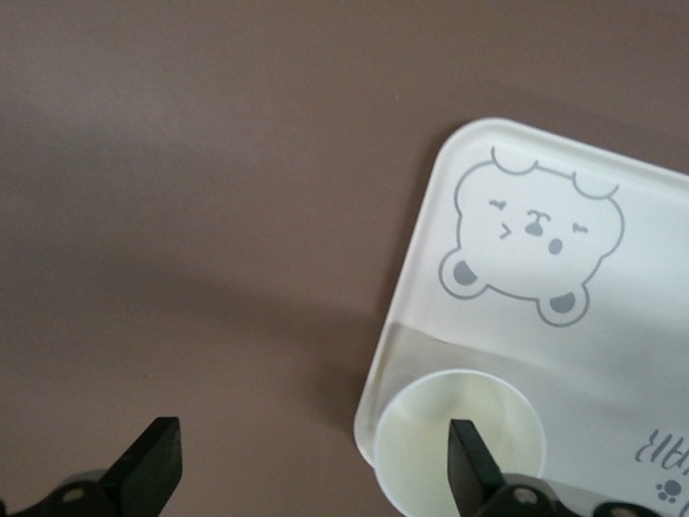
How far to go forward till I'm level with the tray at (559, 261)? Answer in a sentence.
Along the tool axis, the tray at (559, 261) sits beyond the tool tip by 111 mm.
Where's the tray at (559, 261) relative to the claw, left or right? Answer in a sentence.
With respect to the fingers, the tray at (559, 261) is located on the right.
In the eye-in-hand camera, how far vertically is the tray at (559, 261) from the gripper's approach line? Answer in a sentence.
The gripper-frame vertical offset from the gripper line to the tray at (559, 261) comes out to 59 mm up.
